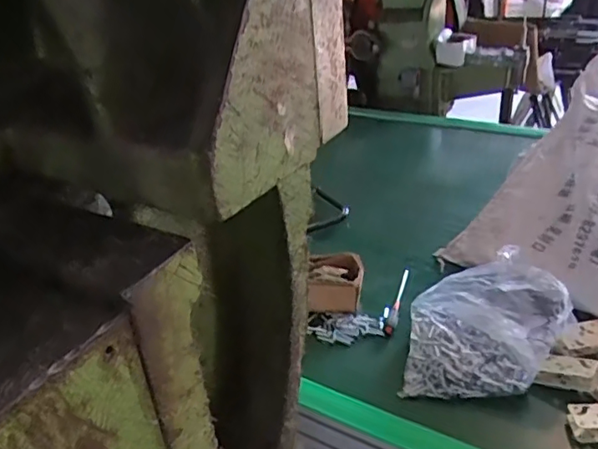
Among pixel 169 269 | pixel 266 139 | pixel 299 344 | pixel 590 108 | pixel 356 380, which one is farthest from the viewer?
pixel 590 108

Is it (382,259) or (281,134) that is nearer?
(281,134)

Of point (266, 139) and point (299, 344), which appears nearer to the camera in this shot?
point (266, 139)

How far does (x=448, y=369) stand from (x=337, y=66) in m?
0.657

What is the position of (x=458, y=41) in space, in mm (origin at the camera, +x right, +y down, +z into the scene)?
(555, -640, 2013)

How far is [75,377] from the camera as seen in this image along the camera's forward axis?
0.131 meters

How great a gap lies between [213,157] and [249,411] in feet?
0.425

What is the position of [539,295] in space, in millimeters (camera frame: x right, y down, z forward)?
(323, 96, 774)

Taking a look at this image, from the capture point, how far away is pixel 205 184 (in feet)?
0.512

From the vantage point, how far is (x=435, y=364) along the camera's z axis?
78.9 centimetres

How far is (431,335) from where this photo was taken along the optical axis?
83.2cm

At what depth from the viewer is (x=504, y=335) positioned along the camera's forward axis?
0.803 metres

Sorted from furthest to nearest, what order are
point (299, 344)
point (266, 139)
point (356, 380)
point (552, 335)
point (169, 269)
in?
point (356, 380) > point (552, 335) > point (299, 344) > point (266, 139) > point (169, 269)

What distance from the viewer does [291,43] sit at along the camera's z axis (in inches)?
6.87

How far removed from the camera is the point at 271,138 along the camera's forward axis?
0.176 meters

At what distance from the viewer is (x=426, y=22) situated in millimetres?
1916

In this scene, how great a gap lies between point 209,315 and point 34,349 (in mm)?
100

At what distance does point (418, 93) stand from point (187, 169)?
2033 millimetres

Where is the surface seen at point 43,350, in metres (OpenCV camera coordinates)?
(-0.058, 0.029, 0.130)

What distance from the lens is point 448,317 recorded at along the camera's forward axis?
86.7cm

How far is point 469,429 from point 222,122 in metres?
0.768

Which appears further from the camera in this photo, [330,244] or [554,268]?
[330,244]

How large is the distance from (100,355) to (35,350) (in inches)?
0.56
